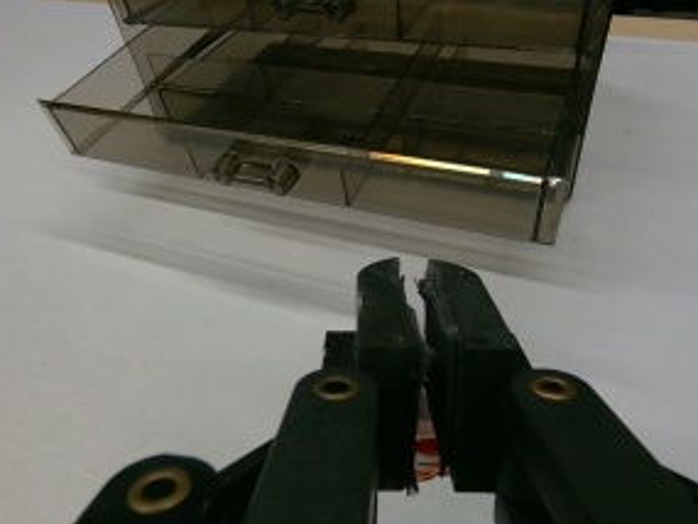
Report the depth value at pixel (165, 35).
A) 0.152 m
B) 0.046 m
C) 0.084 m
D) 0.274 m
D) 0.274 m

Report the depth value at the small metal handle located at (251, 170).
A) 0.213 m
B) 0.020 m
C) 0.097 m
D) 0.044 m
A) 0.213 m

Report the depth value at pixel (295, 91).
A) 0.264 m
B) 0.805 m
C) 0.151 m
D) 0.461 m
A) 0.264 m

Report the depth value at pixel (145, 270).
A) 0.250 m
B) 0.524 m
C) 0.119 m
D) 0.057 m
A) 0.250 m

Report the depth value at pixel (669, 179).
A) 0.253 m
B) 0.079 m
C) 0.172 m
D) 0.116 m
A) 0.253 m

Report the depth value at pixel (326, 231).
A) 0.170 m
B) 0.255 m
B) 0.255 m

